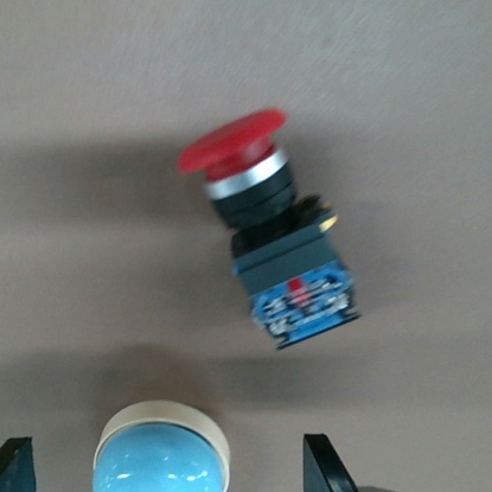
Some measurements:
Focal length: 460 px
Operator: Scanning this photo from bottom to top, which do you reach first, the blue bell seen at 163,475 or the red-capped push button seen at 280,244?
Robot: The blue bell
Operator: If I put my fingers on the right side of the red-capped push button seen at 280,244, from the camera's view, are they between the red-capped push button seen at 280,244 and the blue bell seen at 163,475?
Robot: No
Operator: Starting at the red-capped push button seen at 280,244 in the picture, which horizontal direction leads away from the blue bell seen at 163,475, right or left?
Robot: Right
